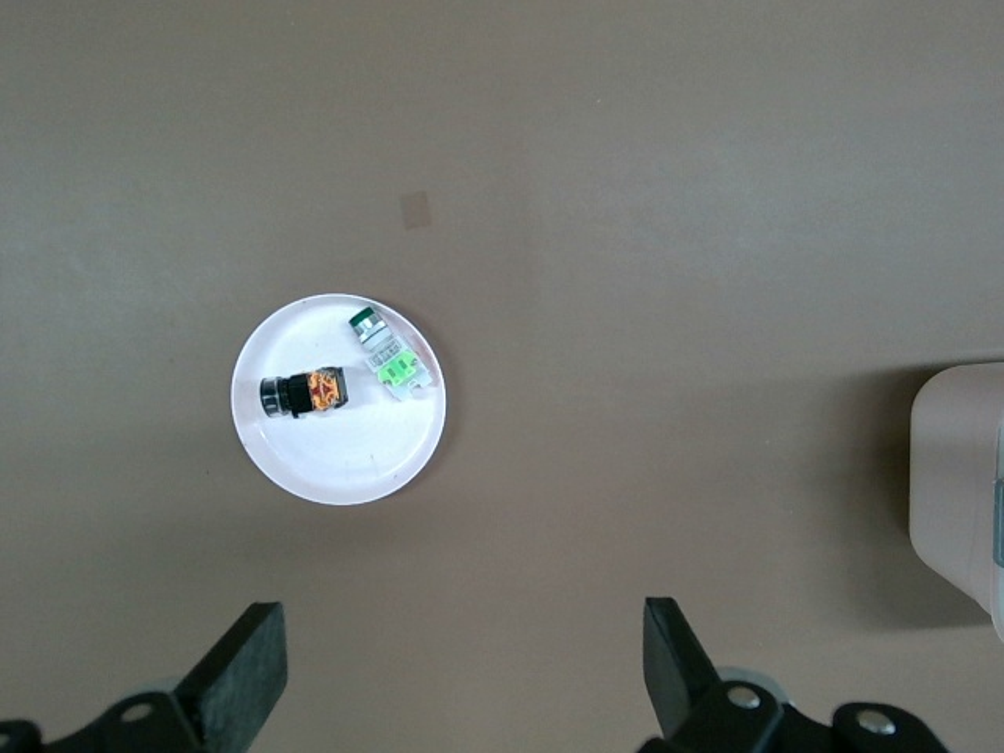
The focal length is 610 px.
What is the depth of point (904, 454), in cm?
56.1
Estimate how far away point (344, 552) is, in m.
0.560
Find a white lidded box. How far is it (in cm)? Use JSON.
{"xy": [960, 471], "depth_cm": 47.7}
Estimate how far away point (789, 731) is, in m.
0.099
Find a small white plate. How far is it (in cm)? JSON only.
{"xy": [345, 468], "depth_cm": 54.9}
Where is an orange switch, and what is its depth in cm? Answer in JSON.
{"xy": [306, 392], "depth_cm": 51.1}
